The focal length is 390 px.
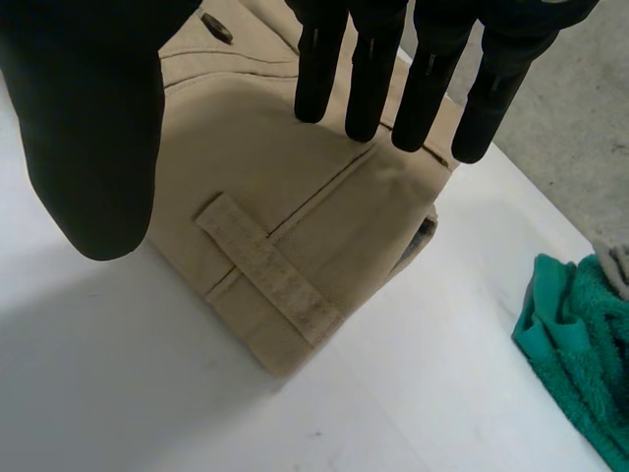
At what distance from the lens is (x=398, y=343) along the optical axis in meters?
0.189

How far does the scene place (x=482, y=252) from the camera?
0.308 metres

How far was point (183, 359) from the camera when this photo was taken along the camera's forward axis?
126 millimetres

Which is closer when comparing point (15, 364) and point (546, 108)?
point (15, 364)

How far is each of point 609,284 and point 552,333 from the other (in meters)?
0.082

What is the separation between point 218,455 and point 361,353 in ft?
0.251

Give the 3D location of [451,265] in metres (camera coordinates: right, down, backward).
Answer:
(0.096, 0.023, -0.266)

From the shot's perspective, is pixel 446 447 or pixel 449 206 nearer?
pixel 446 447

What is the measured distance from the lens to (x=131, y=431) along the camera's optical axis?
0.107 m

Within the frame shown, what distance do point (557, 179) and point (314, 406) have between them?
0.575 metres

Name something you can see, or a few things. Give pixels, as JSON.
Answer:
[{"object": "trousers", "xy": [275, 196]}]

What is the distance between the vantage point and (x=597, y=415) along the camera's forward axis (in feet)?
0.731

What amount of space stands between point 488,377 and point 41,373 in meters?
0.208

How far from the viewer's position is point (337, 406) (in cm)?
14.8

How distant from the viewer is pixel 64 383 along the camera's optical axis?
0.341 feet

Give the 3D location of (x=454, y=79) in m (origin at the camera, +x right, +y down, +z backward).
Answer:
(0.225, -0.241, -0.603)

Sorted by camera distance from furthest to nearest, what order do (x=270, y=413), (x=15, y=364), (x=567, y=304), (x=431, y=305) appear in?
(x=567, y=304) → (x=431, y=305) → (x=270, y=413) → (x=15, y=364)

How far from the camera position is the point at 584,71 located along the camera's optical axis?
0.513 m
